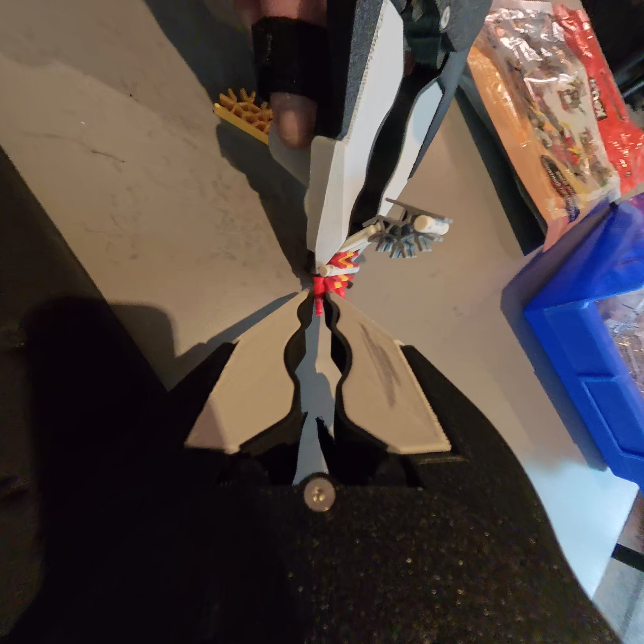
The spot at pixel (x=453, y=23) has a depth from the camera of 4 in.
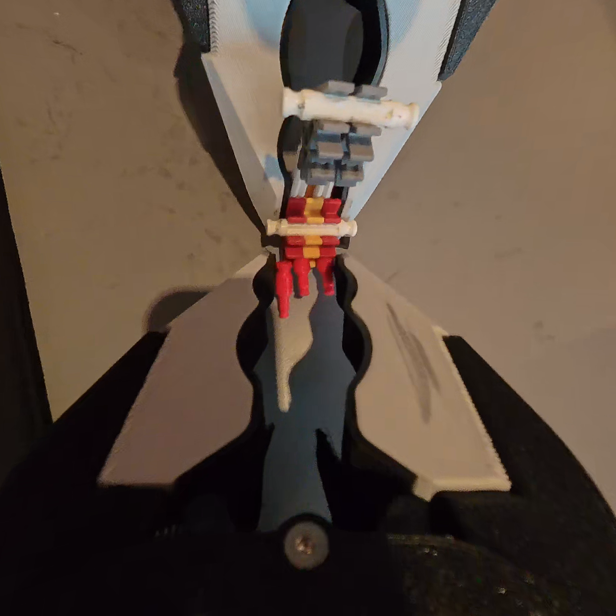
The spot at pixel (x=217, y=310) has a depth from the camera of 4 in.
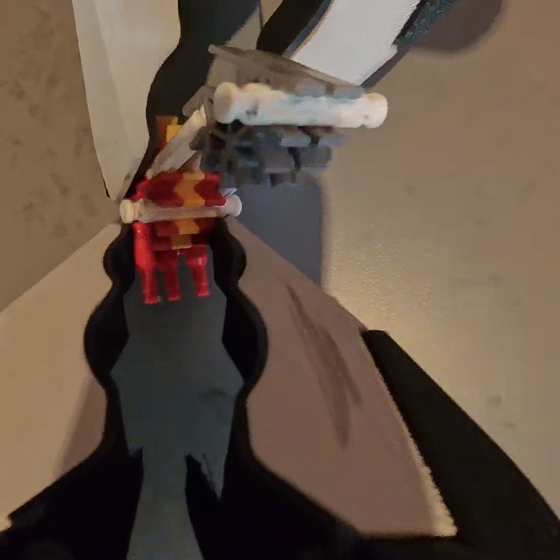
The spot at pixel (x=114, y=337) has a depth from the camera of 4 in.
